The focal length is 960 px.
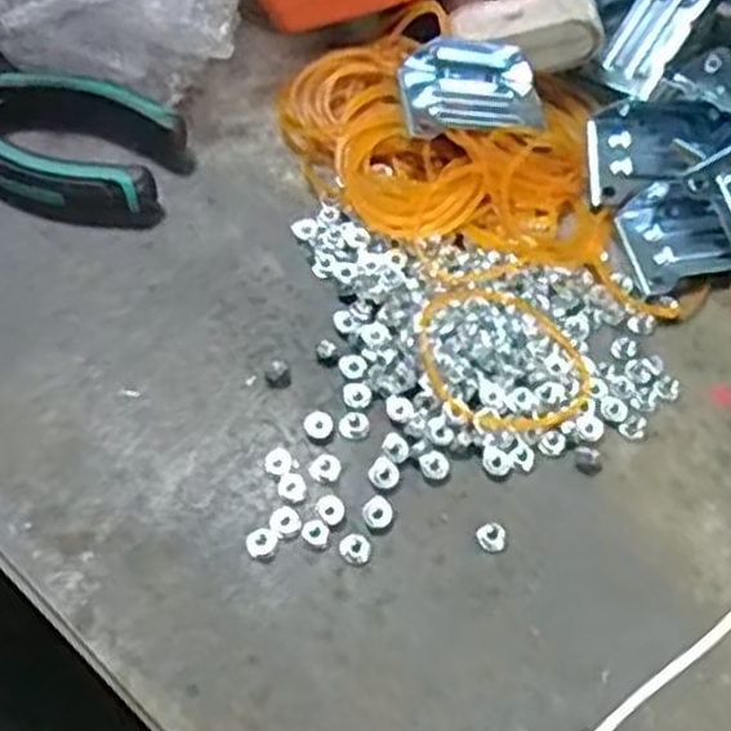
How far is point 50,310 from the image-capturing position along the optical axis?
1.114ft

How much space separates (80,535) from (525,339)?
158mm

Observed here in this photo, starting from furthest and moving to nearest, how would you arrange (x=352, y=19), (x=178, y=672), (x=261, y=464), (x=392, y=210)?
(x=352, y=19) > (x=392, y=210) > (x=261, y=464) > (x=178, y=672)

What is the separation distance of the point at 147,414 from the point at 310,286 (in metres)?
0.073

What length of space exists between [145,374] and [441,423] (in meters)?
0.102

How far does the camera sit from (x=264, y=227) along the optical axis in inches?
14.09

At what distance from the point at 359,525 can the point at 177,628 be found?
0.062 m

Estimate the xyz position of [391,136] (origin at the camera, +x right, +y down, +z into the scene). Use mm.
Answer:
(10, -88, 367)

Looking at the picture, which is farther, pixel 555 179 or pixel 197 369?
pixel 555 179

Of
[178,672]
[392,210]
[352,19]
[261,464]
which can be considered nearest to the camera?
[178,672]

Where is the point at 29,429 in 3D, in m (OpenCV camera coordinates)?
(-0.109, 0.021, 0.315)

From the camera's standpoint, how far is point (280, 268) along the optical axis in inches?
13.77

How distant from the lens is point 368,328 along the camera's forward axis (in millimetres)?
331

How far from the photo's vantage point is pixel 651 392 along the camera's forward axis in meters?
0.327

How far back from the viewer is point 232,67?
1.294 feet

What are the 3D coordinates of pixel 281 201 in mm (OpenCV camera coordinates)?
(-32, -62, 364)

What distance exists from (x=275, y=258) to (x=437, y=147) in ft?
0.251

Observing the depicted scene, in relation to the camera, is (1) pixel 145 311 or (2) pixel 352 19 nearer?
(1) pixel 145 311

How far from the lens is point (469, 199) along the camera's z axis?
0.350m

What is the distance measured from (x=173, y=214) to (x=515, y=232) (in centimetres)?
12.8

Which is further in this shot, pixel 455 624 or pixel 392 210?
pixel 392 210

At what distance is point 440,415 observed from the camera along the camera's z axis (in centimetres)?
31.6

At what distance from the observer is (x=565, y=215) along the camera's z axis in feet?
1.187
